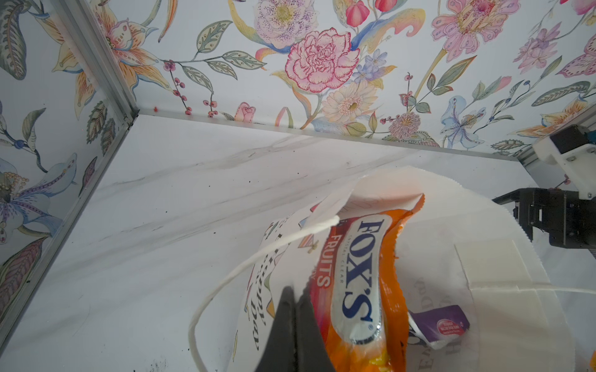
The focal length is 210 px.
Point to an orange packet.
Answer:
[358,283]

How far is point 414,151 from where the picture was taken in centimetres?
59.1

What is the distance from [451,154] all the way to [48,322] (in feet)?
2.906

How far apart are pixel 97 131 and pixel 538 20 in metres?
0.926

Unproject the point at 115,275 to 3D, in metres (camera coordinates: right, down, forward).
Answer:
(-0.271, 0.133, 0.313)

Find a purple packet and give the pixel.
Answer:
[440, 323]

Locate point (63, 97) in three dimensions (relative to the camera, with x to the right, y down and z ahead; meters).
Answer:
(-0.403, -0.137, 0.362)

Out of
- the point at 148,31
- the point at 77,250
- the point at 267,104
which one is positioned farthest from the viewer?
the point at 267,104

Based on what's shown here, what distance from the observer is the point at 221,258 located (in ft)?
1.156

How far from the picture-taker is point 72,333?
0.271 metres

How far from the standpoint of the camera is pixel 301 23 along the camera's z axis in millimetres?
396

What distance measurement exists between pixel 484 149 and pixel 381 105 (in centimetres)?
43.9

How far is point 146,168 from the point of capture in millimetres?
417

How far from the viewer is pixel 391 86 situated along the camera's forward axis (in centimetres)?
50.4

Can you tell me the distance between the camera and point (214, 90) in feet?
1.594

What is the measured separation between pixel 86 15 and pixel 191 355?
21.27 inches

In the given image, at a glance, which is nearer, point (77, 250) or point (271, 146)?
point (77, 250)

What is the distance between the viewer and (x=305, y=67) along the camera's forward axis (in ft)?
1.504

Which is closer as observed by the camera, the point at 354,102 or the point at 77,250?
the point at 77,250
